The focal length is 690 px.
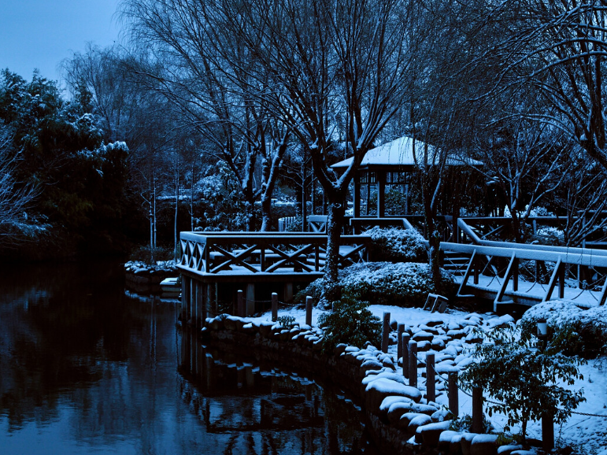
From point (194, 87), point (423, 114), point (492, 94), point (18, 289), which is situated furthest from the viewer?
point (18, 289)

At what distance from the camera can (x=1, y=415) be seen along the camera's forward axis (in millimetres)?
10014

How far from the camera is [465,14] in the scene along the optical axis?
797cm

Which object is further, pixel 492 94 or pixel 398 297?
pixel 398 297

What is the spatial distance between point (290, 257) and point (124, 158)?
25756 mm

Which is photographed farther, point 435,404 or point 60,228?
point 60,228

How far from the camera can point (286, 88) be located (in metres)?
14.6

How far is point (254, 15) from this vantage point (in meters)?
14.3

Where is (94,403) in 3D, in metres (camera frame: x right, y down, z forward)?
(-3.25, 2.73, 10.65)

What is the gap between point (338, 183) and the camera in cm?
1505

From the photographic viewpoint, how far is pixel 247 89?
15.4 meters

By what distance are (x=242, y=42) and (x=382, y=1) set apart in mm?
3085

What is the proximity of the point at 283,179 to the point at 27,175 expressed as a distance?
509 inches

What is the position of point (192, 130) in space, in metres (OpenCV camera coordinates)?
(-3.63, -3.18, 22.47)

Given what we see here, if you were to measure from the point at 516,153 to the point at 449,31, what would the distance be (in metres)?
10.3

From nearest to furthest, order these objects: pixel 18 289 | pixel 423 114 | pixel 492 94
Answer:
1. pixel 492 94
2. pixel 423 114
3. pixel 18 289

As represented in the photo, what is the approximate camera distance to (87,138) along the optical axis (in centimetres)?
3682

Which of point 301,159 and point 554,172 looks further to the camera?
point 301,159

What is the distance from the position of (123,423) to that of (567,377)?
610 centimetres

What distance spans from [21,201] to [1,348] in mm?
19099

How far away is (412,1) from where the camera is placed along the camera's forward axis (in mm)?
12548

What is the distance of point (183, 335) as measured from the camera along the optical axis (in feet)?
53.6

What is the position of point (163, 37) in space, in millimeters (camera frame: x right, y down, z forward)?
(-3608, -4894, 17670)
